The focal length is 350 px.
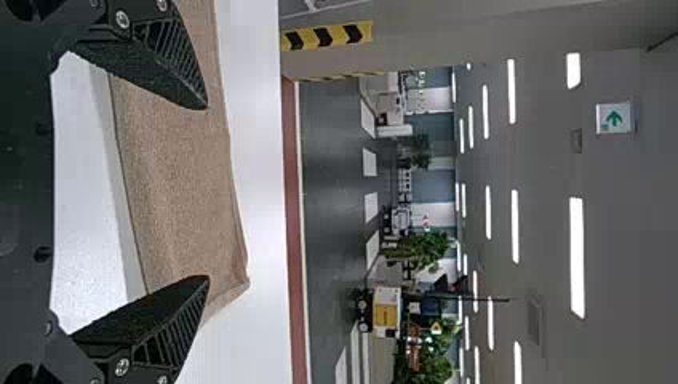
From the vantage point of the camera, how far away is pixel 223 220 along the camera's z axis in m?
0.434

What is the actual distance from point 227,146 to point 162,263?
174 mm

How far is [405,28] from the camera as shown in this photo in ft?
6.723

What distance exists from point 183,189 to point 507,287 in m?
7.240

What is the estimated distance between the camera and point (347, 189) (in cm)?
521.0

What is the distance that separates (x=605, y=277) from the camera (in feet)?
10.263

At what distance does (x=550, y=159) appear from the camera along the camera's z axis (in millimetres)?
4325

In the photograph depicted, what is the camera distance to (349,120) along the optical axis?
5.594 metres

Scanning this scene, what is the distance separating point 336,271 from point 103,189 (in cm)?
424.8

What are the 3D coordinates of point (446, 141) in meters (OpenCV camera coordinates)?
(2.724, -1.298, 9.204)

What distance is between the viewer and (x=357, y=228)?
5821 millimetres

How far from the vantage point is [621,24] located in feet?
6.760

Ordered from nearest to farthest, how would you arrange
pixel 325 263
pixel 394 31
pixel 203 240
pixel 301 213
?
1. pixel 203 240
2. pixel 394 31
3. pixel 301 213
4. pixel 325 263

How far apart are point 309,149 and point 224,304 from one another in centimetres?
316.5

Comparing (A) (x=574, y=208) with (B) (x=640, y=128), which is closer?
(B) (x=640, y=128)

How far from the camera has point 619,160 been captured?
2.852 metres

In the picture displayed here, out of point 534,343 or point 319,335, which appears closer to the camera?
point 319,335

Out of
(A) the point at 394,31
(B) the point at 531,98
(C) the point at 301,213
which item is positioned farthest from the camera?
(B) the point at 531,98

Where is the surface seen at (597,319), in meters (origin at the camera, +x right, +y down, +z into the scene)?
(2.412, 1.227, 3.279)

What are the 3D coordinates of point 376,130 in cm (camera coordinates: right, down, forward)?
(81.1, -150.7, 872.0)

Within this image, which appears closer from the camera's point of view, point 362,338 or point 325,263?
point 325,263

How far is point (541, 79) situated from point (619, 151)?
2085 millimetres

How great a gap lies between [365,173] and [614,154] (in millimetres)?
4385
